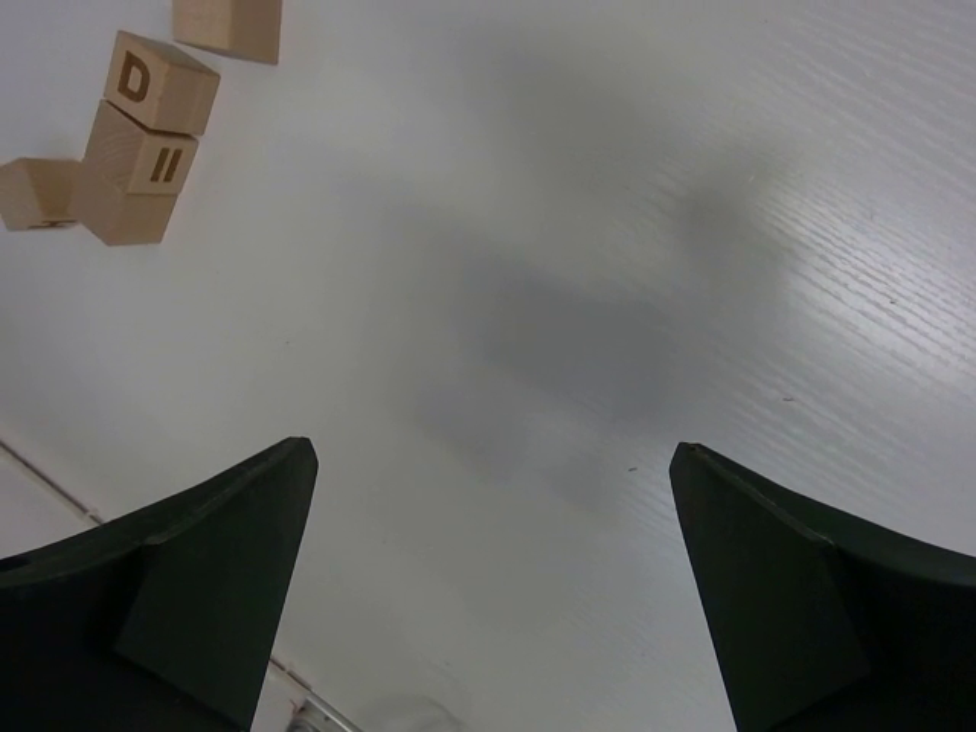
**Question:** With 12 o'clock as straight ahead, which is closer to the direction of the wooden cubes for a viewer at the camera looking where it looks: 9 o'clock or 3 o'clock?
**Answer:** 9 o'clock

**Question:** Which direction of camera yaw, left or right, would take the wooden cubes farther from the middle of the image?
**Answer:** Right

